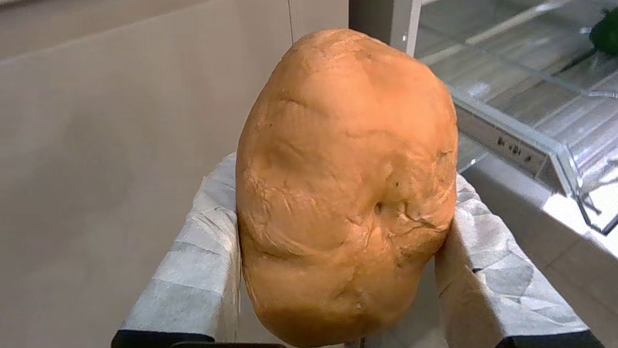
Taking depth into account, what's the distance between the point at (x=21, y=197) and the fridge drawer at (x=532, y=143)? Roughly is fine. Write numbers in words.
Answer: four hundred seventy-eight millimetres
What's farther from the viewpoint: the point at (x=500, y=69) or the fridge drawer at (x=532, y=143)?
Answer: the point at (x=500, y=69)
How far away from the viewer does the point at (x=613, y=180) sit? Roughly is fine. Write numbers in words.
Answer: three hundred seventy-five millimetres
